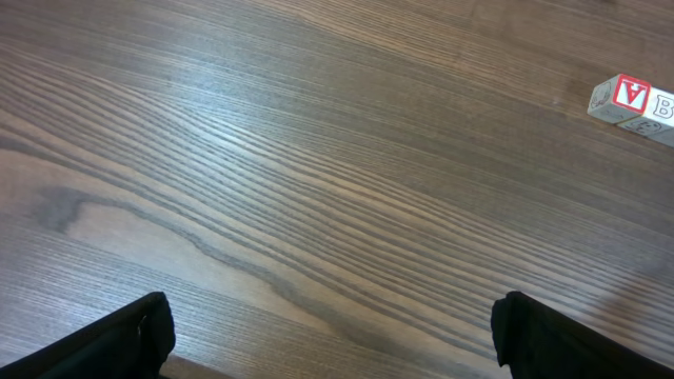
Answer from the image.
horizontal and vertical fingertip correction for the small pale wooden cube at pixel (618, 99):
25 centimetres right, 1 centimetre up.
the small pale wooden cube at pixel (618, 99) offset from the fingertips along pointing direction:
23 centimetres.
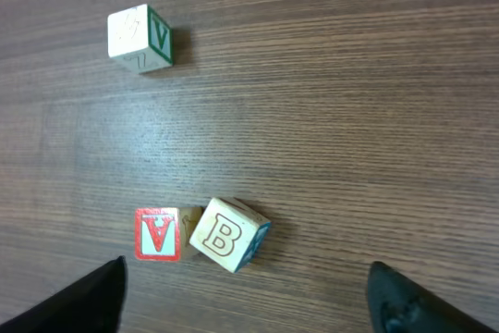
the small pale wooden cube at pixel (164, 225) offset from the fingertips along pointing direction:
7 centimetres.
